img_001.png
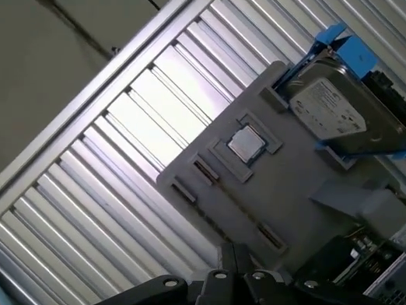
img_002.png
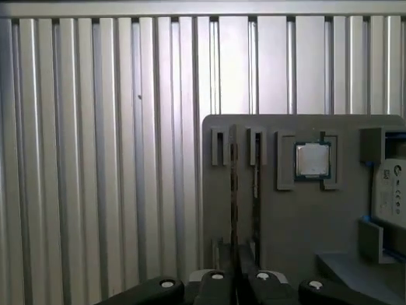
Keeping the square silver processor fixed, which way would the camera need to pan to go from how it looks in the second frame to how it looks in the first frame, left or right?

Right

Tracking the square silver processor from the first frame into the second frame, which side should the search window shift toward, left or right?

Right

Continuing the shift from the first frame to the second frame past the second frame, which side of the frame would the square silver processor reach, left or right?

Right

